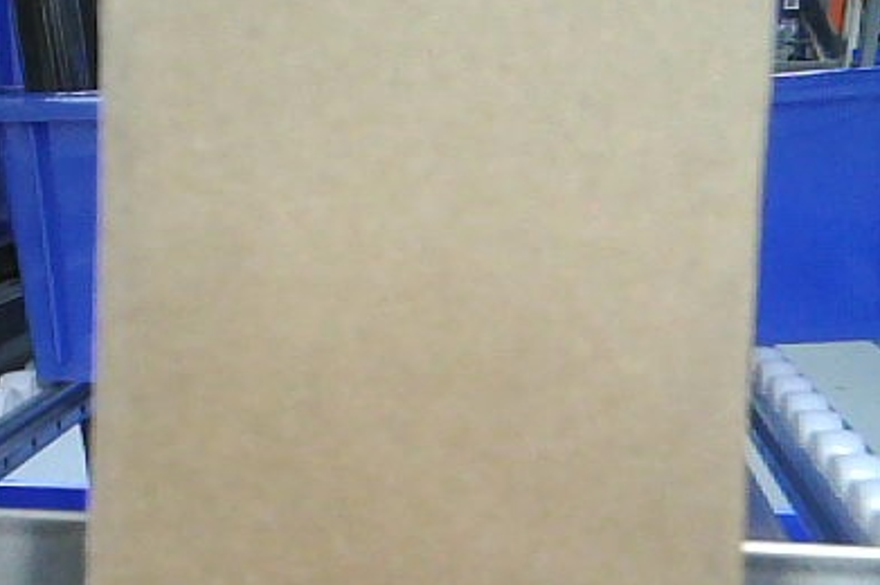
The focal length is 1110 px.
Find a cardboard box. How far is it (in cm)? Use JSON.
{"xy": [430, 320], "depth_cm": 8.0}
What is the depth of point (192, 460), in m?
0.082
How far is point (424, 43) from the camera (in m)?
0.079
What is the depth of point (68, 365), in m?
0.674
